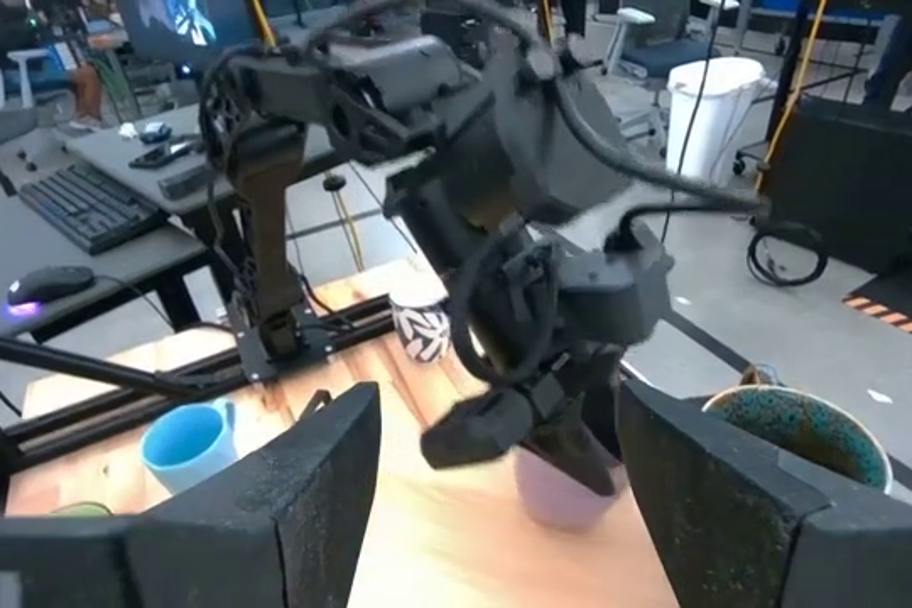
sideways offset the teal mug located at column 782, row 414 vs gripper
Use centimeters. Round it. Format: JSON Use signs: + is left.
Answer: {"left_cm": -21}
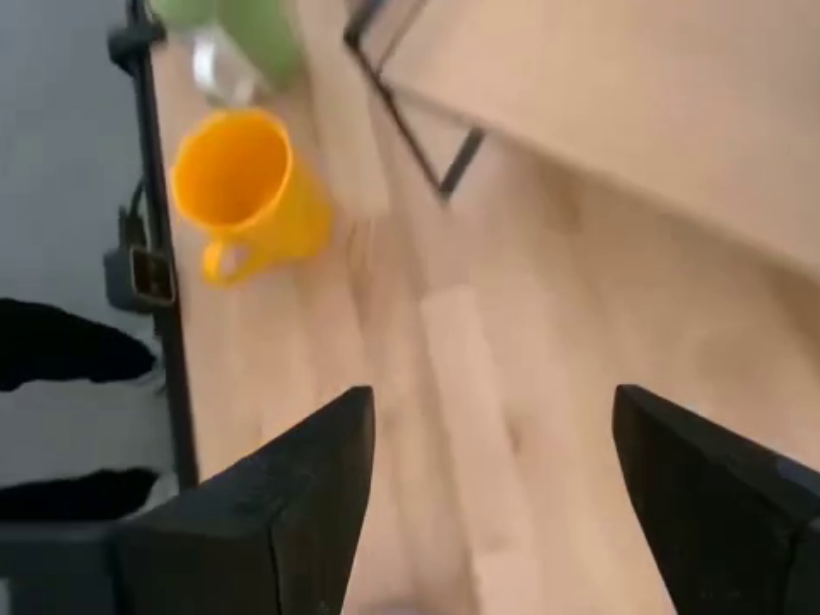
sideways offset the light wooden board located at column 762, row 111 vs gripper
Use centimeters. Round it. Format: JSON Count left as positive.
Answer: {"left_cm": -14}
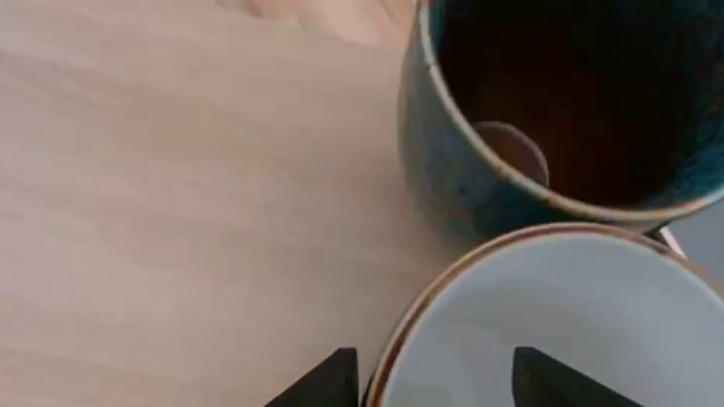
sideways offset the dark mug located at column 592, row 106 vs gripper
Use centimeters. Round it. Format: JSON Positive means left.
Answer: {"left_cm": -6}
